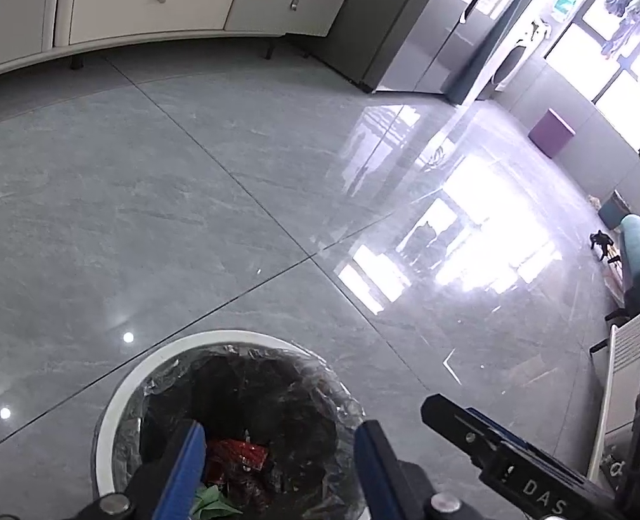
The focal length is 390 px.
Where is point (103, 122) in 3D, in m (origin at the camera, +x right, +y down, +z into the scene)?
(-0.551, -0.388, 0.871)

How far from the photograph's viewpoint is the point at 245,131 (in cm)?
107.6

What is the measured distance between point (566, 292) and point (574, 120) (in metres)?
2.502

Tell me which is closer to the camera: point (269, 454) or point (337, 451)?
point (337, 451)

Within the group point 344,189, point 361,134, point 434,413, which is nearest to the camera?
point 434,413

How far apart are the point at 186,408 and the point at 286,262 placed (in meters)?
0.498

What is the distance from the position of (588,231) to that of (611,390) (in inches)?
74.81

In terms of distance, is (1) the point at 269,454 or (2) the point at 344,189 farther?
(2) the point at 344,189

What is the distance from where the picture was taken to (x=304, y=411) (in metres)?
0.351

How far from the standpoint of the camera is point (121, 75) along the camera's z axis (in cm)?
105.0

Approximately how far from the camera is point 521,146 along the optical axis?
2.674 metres

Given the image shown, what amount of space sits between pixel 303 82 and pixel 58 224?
3.806 feet

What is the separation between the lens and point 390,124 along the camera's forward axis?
1.566 metres

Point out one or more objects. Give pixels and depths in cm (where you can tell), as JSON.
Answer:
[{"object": "white round trash bin", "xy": [134, 395], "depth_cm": 27.5}, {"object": "white TV cabinet", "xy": [64, 21]}]

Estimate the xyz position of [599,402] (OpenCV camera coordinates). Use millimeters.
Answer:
(1064, 463, 1106)

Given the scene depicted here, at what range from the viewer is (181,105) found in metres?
1.049

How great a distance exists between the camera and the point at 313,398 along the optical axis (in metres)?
0.345

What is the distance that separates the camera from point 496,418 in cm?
80.9
